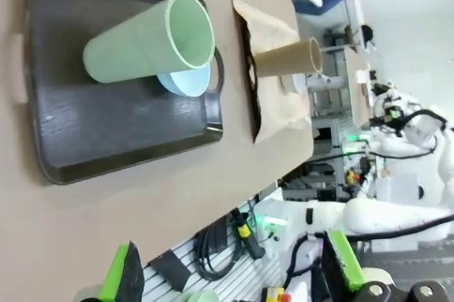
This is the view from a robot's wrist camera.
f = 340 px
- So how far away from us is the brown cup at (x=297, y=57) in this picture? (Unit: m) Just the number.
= 0.784
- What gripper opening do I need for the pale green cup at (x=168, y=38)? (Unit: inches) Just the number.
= 2.9
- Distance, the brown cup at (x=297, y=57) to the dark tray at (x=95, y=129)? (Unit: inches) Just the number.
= 20.7
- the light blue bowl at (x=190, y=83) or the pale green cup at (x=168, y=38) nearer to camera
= pale green cup
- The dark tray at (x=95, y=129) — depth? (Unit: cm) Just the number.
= 44.0
